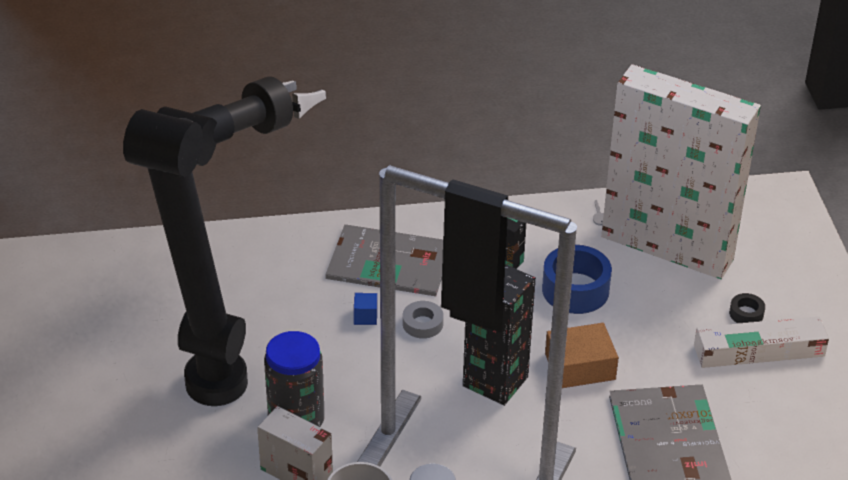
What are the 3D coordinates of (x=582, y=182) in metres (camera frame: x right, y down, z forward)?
(0.344, -0.125, 3.854)

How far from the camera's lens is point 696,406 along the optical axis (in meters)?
2.514

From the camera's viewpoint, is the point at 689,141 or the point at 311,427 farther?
the point at 689,141

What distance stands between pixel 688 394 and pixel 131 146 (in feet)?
2.929

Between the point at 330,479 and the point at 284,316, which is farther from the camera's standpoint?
the point at 284,316

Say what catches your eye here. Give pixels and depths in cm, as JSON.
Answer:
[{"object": "book", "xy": [364, 260], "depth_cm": 273.5}]

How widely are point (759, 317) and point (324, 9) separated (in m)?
1.960

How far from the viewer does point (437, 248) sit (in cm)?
275.8

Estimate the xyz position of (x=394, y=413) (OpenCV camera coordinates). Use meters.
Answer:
(-0.041, 0.239, 2.445)

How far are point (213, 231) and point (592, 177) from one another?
1.284 m

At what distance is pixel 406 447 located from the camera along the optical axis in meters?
2.466

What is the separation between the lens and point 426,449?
2.463m

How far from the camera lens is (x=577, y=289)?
263.7 centimetres

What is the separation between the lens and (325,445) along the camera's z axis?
2.365 m

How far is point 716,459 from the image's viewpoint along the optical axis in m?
2.441

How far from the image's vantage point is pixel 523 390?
2.549 metres

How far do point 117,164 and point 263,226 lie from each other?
3.808 feet
